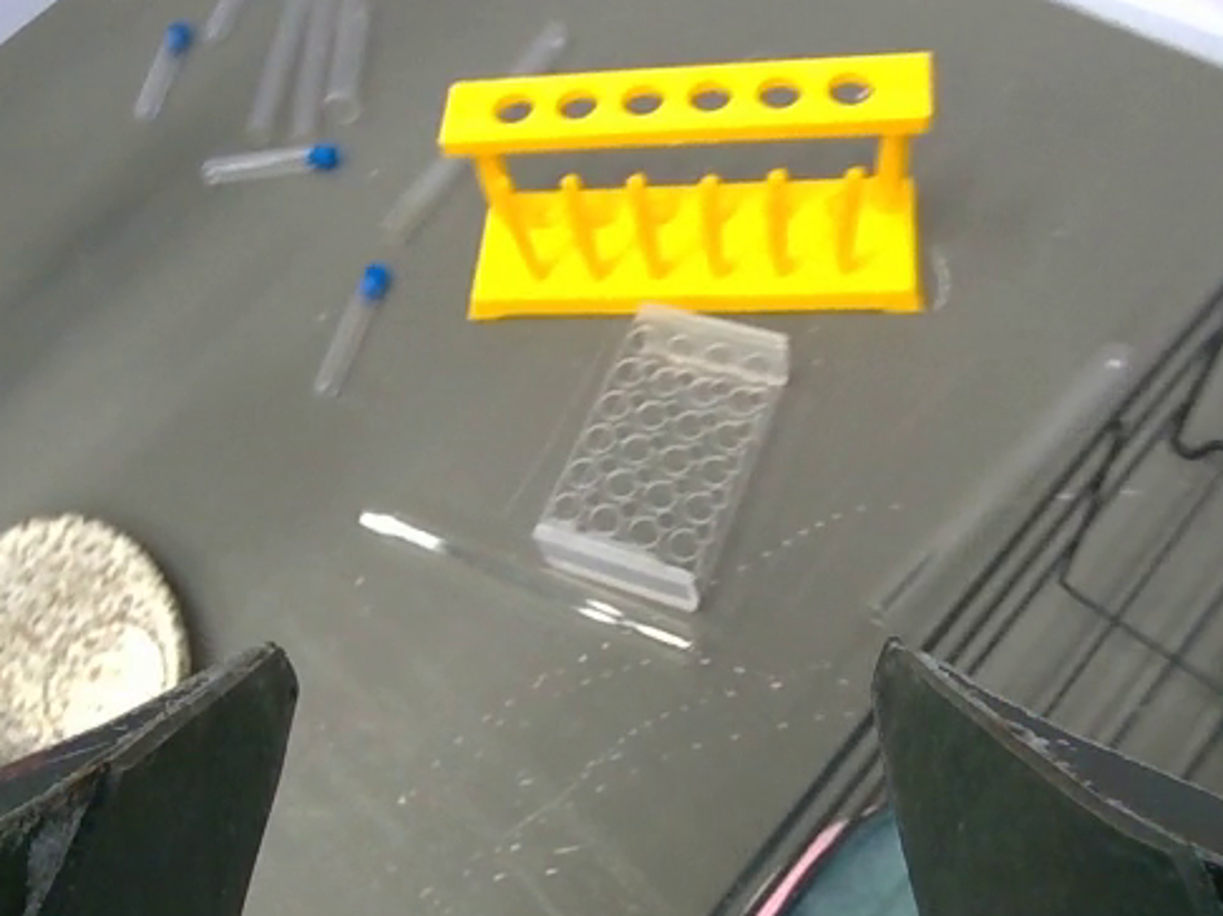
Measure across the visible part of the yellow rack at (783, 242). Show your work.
Actual size ≈ 21.6 cm
Edges: (485, 189), (910, 182)
Apparent size = √((910 - 485)² + (189 - 182)²) = 425 px
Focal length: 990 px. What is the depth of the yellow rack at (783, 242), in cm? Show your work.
Distance = focal length · actual size / apparent size = 990 · 21.6 / 425 = 50.3 cm
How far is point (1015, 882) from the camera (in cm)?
10.0
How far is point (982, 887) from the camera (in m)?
0.11
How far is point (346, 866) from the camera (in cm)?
43.3
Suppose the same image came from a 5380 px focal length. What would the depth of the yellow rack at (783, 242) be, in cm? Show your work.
Distance = focal length · actual size / apparent size = 5380 · 21.6 / 425 = 273.4 cm
